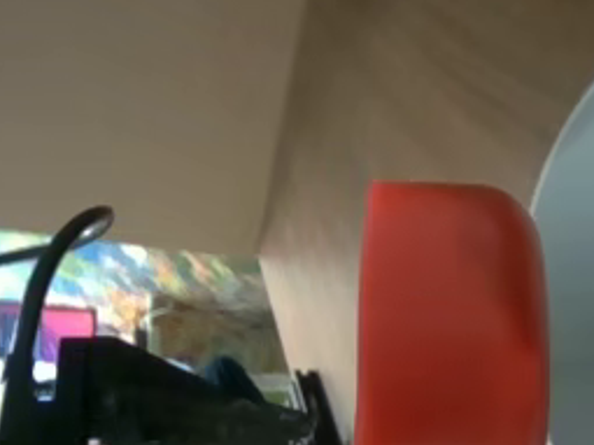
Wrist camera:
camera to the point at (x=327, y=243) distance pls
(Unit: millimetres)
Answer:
747 millimetres
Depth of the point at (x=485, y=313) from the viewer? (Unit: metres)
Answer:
0.113 metres
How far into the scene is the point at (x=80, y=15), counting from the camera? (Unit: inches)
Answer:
35.9 inches
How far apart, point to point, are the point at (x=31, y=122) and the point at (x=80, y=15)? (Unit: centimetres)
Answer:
14.6 centimetres
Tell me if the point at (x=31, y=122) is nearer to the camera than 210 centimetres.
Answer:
Yes
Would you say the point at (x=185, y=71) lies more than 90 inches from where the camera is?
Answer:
No
